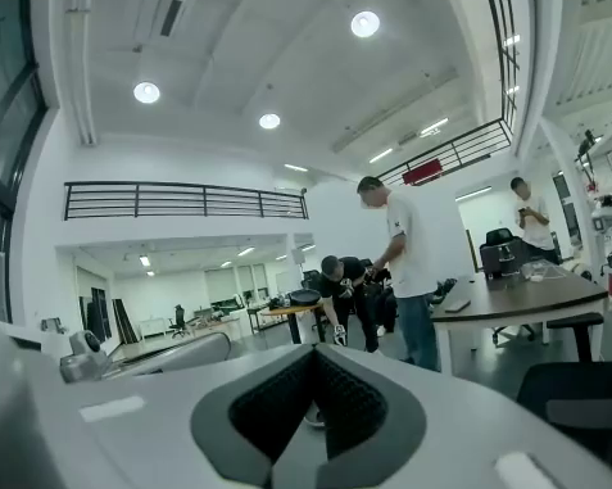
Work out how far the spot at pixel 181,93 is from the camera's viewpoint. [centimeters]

About 364.5 cm

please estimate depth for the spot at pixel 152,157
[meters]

About 3.750 m

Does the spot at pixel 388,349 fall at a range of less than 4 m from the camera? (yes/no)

Yes

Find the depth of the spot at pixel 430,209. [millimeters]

About 3400 mm

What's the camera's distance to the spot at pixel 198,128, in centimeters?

About 432.5 cm

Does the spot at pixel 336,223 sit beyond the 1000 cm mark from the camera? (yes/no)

No

